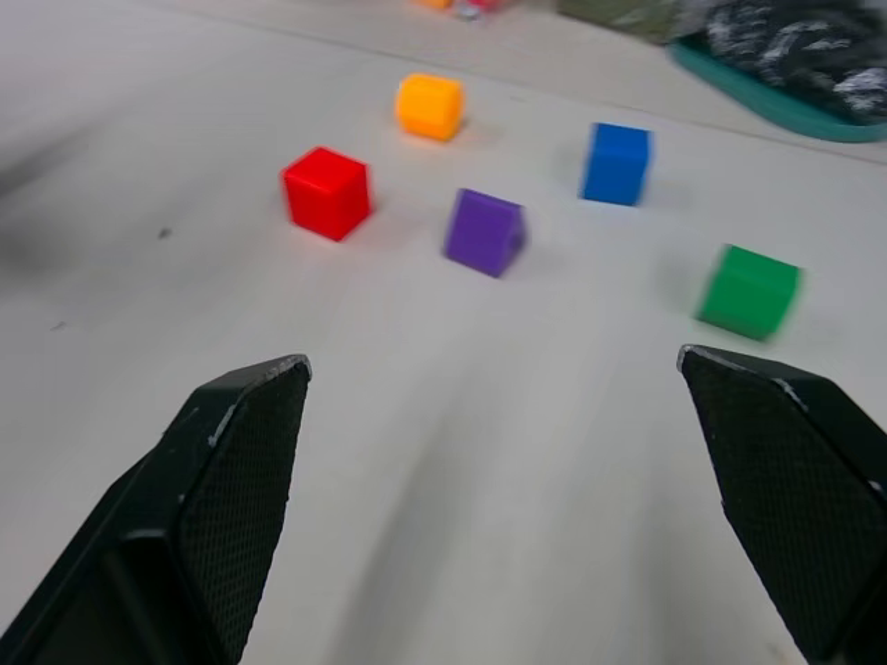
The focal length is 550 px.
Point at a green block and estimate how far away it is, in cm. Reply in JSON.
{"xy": [749, 290], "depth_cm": 20.8}
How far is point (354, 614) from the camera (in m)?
0.146
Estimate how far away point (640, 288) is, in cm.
23.7
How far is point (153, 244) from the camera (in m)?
0.251
